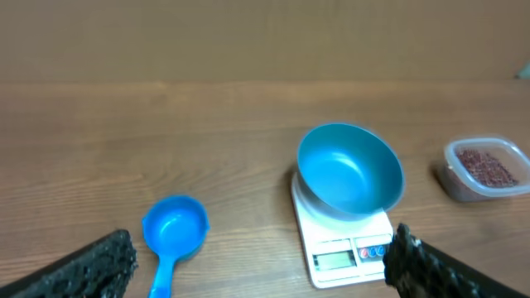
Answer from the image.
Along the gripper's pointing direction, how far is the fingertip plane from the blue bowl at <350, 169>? Estimated 0.352m.
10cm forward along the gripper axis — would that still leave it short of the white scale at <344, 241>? Yes
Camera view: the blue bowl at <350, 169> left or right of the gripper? The answer is right.
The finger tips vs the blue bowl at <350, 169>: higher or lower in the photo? In the photo, the finger tips appear lower than the blue bowl at <350, 169>.
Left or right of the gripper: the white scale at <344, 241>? My answer: right.
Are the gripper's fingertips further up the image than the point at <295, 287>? Yes.
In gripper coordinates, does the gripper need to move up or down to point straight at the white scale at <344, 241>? It's down in the gripper's frame.
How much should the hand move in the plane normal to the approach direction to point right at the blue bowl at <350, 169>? Move the gripper 0.153m right and 0.175m down.
